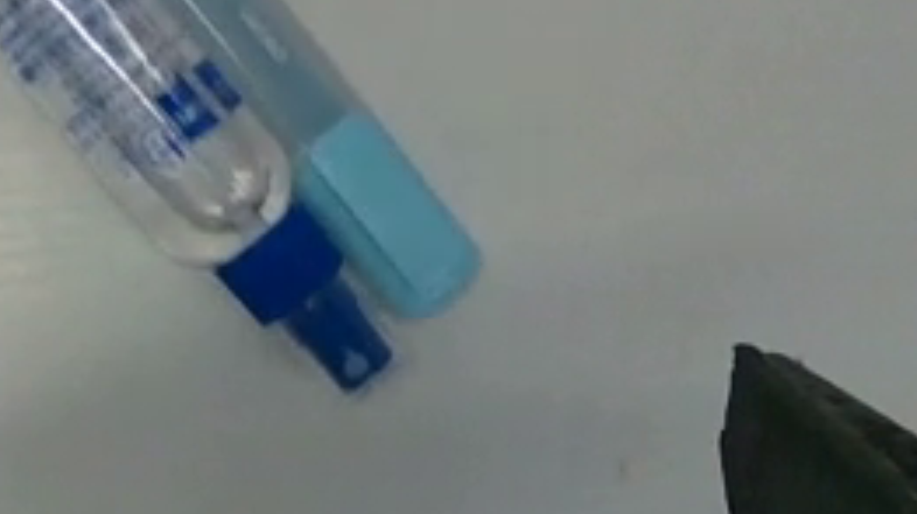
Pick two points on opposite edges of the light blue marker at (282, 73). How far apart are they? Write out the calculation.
True size ≈ 1.9 cm
Edge pixels: (248, 101), (317, 47)
Apparent size = sqrt((317 - 248)^2 + (101 - 47)^2) = 88 px
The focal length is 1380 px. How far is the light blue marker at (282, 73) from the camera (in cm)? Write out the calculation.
Depth = focal length * true size / apparent size = 1380 * 1.9 / 88 = 29.8 cm
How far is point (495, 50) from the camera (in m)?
0.31
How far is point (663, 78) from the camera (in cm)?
32.4
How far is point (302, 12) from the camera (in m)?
0.30
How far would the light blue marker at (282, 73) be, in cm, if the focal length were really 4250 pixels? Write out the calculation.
Depth = focal length * true size / apparent size = 4250 * 1.9 / 88 = 91.8 cm
